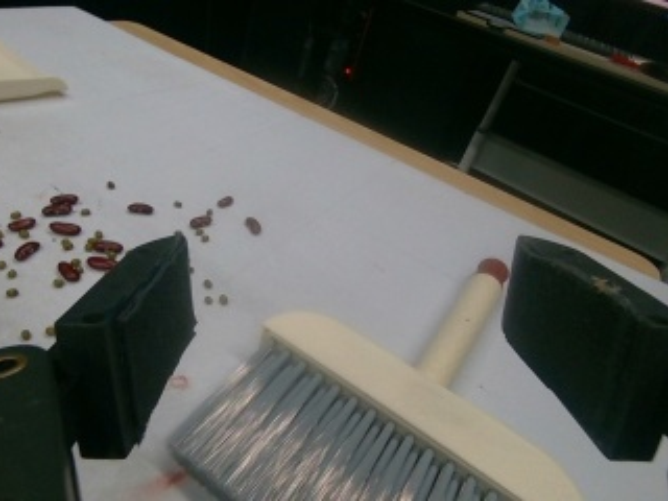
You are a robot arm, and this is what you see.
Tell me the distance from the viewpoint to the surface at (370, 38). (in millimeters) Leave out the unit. 1895
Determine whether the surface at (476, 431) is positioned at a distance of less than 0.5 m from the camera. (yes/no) yes
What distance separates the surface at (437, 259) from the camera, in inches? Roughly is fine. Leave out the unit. 14
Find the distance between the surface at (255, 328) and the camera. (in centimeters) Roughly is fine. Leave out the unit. 25
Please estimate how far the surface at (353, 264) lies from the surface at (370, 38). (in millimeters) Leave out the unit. 1817
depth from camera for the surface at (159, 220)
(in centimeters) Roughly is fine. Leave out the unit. 30
